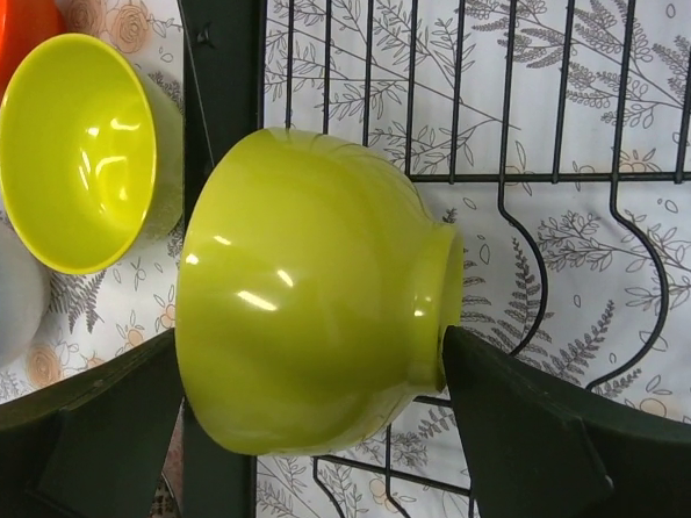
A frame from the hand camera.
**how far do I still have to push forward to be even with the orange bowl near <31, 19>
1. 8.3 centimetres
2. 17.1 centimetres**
2

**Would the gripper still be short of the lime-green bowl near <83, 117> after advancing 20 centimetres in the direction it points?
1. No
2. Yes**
1

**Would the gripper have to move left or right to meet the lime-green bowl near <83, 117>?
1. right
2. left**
2

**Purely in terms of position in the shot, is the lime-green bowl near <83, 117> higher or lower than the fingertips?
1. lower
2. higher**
2

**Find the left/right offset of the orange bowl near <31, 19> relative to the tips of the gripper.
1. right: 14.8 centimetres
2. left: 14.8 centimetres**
2

